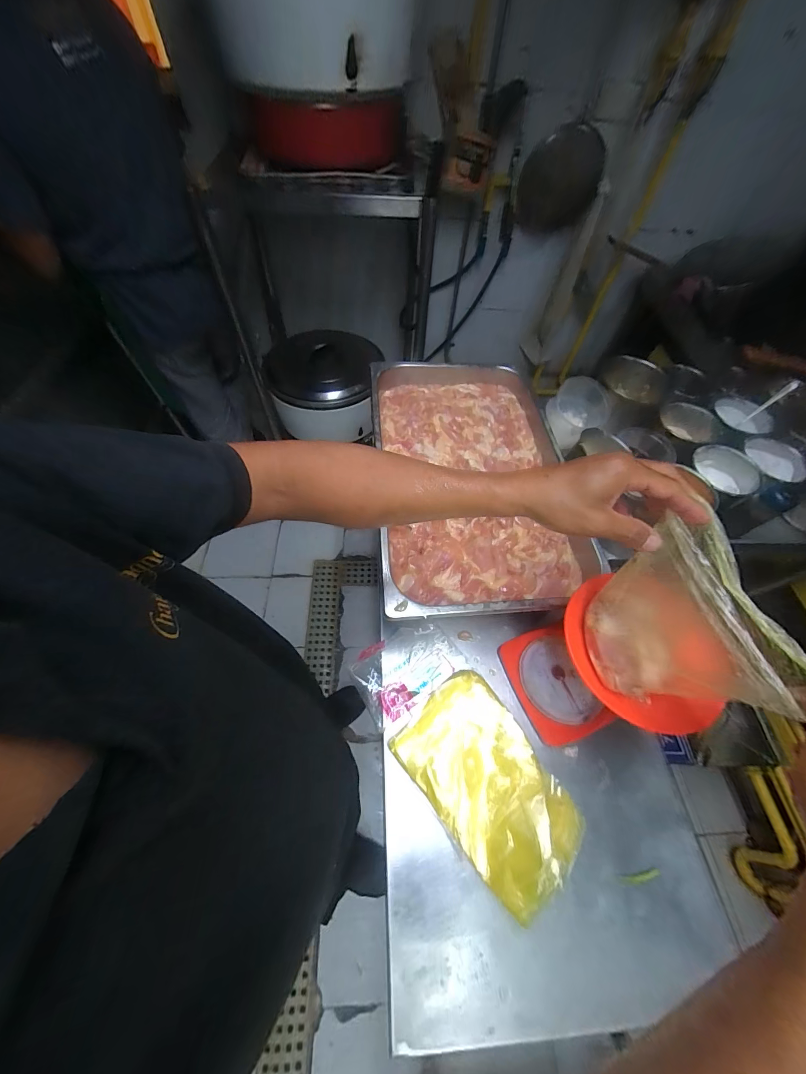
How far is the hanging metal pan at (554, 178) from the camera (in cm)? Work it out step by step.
Edges: (580, 121), (540, 235)
Actual size ≈ 39.0 cm
Apparent size = √((580 - 540)² + (235 - 121)²) = 121 px
Focal length ≈ 340 px
Distance from the camera = focal length · actual size / apparent size = 340 · 39.0 / 121 = 109.6 cm
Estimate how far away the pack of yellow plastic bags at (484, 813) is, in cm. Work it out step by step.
Edges: (426, 698), (560, 887)
Actual size ≈ 28.0 cm
Apparent size = √((560 - 426)² + (887 - 698)²) = 232 px
Distance from the camera = focal length · actual size / apparent size = 340 · 28.0 / 232 = 41.0 cm
